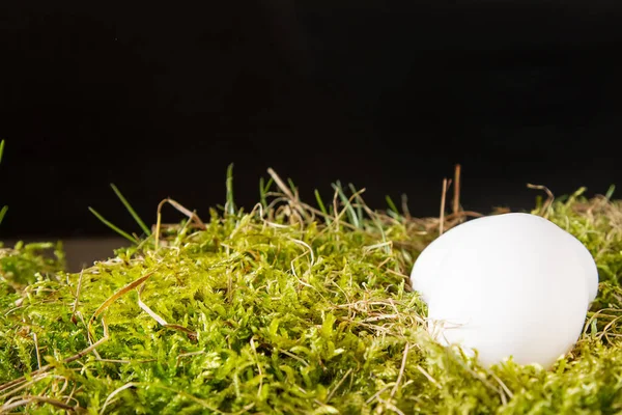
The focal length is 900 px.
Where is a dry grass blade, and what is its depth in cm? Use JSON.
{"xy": [118, 296], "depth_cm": 24.4}
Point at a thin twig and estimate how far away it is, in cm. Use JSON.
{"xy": [443, 205], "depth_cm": 31.2}
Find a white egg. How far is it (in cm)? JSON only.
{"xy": [508, 288], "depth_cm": 22.9}
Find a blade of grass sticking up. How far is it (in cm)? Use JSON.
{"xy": [131, 211], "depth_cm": 31.4}
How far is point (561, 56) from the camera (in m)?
0.416
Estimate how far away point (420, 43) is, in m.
0.410
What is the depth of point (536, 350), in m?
0.226
